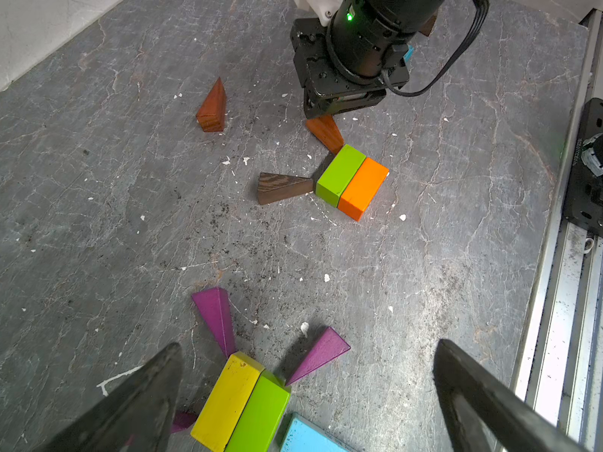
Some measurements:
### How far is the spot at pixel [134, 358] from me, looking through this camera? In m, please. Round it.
0.25 m

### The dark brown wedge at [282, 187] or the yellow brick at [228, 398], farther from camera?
The dark brown wedge

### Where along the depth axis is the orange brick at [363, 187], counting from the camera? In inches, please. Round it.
11 in

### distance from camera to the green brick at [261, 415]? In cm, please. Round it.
21 cm

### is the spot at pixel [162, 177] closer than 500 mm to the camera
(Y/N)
Y

